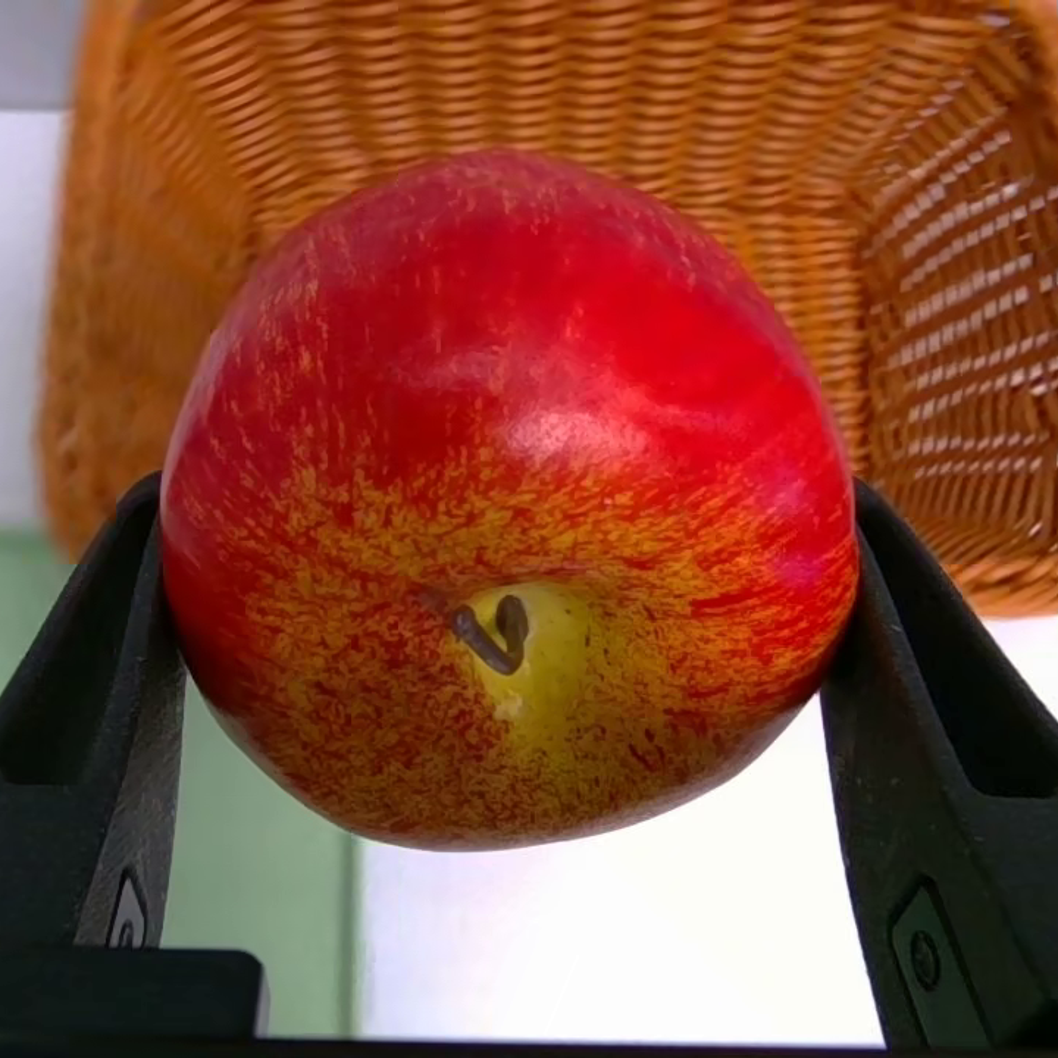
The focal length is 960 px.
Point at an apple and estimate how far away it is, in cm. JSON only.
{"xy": [506, 516], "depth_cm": 7.9}
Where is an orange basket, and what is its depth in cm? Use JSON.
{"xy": [864, 130], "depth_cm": 31.3}
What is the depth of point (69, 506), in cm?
25.0
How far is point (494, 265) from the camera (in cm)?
8.1
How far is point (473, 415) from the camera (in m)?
0.077
